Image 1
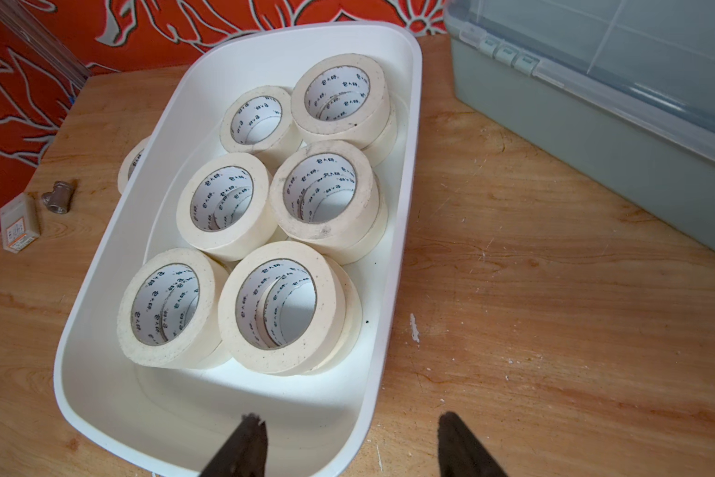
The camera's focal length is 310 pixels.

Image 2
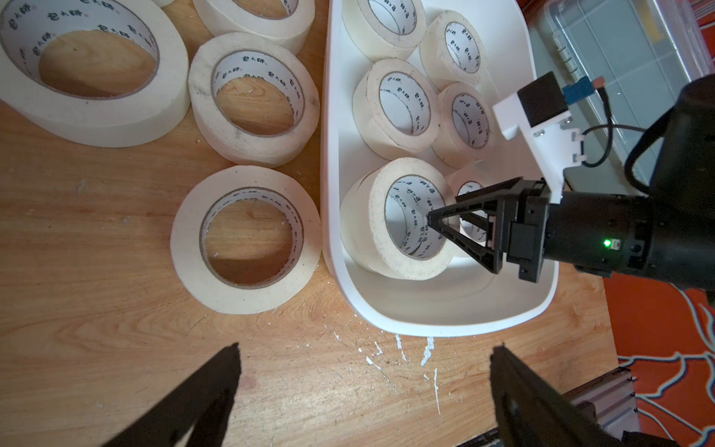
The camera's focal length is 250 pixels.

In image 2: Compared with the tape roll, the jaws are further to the right in the image.
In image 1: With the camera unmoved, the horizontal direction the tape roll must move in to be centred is right.
